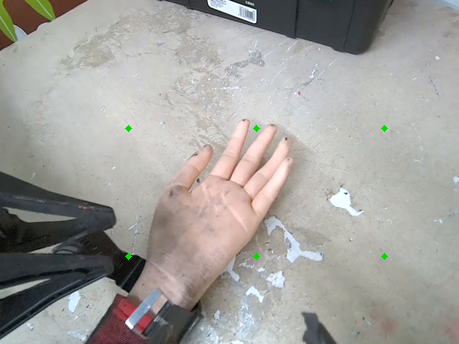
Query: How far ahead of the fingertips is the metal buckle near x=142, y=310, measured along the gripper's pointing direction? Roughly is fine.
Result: 6 cm
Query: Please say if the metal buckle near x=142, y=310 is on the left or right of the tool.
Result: left
